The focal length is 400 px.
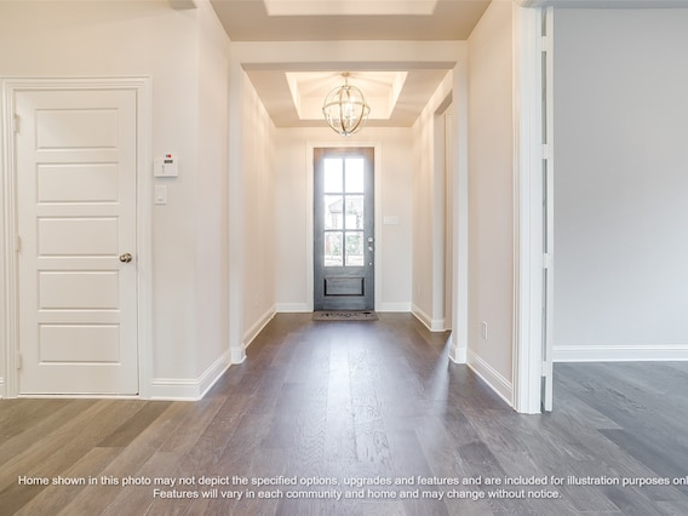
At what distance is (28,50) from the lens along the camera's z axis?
2701mm

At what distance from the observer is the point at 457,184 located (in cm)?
342

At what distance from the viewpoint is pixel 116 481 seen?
5.66 feet

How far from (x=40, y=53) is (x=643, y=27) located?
468 centimetres

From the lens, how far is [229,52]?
134 inches

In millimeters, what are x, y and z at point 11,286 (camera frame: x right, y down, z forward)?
(-2197, 188, 2717)

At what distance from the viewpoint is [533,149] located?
7.66ft

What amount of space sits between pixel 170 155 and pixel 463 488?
8.24 feet

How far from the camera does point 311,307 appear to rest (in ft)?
19.3

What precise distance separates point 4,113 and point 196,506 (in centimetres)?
280

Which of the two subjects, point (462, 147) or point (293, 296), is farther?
point (293, 296)

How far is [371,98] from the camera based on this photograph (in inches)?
207

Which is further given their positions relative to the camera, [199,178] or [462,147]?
[462,147]

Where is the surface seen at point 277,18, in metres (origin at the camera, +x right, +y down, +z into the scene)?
(-0.49, -1.80, 3.02)

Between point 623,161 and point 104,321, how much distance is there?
4.29 meters

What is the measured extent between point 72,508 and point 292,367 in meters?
1.81

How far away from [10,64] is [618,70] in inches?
183

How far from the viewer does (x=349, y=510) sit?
150cm

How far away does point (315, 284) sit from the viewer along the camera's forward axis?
5.89 meters

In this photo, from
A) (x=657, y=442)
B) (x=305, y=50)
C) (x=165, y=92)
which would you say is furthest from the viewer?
(x=305, y=50)

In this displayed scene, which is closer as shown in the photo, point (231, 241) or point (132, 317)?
point (132, 317)

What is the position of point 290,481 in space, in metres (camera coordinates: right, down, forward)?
(-0.23, 0.94, 1.69)

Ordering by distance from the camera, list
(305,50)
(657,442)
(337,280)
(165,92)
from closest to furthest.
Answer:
(657,442)
(165,92)
(305,50)
(337,280)
